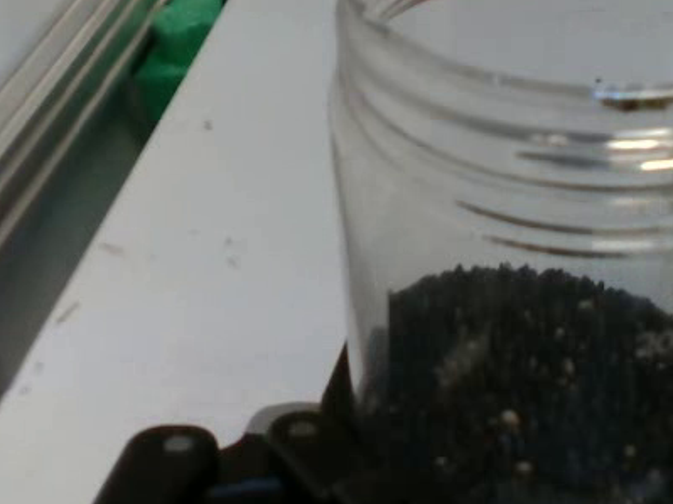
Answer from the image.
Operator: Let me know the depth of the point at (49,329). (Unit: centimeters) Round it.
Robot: 56
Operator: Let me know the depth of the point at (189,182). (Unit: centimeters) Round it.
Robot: 64
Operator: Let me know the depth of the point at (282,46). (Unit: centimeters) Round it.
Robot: 74
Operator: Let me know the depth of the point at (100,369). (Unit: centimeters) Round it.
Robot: 53
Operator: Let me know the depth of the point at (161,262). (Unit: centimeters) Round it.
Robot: 58
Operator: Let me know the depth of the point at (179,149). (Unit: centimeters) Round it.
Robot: 67
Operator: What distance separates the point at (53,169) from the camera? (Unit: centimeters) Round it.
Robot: 78
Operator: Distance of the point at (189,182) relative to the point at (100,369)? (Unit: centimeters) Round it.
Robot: 15
